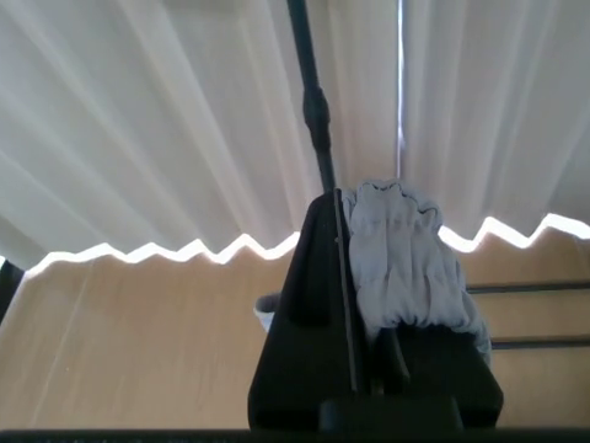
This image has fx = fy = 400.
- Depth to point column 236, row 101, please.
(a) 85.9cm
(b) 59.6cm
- a
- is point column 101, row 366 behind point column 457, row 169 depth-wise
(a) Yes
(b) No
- a
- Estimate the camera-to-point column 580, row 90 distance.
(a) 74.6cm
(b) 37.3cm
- a
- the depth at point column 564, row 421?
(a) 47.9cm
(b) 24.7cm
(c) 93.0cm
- c
